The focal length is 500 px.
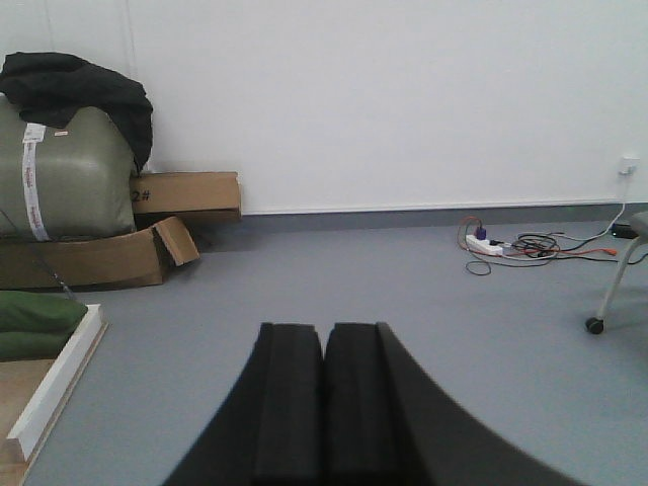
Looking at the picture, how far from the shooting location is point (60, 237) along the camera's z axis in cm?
192.5

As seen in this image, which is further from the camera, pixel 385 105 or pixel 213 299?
pixel 385 105

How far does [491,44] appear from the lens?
237.2cm

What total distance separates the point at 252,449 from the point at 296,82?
2.397m

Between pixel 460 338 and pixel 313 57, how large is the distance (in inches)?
55.81

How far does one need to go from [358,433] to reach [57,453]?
143.8cm

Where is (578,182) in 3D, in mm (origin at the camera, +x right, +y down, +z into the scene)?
(1359, -233, 2694)

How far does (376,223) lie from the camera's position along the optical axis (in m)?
2.661

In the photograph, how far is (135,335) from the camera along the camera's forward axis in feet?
5.706

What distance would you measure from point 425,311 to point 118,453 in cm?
111.5

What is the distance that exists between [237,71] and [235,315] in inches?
45.46

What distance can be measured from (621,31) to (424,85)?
962 mm

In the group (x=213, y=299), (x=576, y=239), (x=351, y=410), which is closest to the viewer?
(x=351, y=410)

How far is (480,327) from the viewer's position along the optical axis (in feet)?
5.850

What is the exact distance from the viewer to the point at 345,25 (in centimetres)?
229.2

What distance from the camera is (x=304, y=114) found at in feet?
7.959

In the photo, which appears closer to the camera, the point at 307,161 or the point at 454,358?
the point at 454,358

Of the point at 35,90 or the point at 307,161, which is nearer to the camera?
the point at 35,90

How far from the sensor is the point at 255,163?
250.1cm

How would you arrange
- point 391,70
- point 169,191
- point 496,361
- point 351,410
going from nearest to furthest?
point 351,410 → point 496,361 → point 169,191 → point 391,70

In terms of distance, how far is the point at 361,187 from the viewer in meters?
2.591

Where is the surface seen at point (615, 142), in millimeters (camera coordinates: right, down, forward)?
(1510, -437, 2622)

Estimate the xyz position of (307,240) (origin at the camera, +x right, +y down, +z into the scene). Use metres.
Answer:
(-0.083, 0.071, 2.522)
